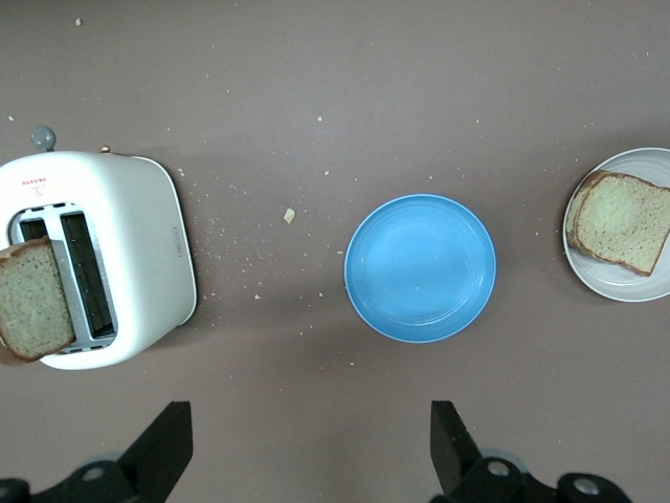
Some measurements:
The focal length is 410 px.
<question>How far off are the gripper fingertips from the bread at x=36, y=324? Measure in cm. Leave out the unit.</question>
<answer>34.3</answer>
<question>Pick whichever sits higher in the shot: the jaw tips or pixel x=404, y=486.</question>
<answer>the jaw tips</answer>
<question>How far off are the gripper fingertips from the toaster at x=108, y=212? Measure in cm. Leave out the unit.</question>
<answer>32.9</answer>
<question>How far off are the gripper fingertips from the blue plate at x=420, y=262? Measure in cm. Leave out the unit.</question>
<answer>40.5</answer>
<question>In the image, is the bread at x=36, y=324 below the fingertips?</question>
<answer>no</answer>
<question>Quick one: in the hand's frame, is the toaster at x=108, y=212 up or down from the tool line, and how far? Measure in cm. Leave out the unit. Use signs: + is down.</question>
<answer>-8.4</answer>
